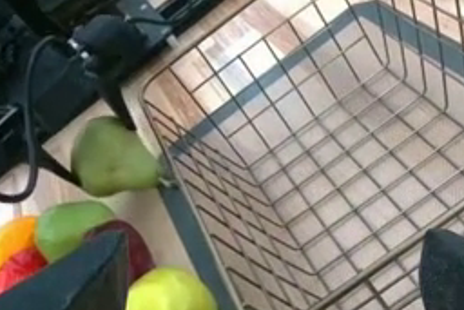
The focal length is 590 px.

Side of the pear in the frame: left.
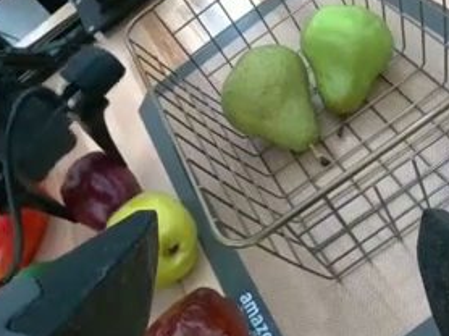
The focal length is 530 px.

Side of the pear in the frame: right.
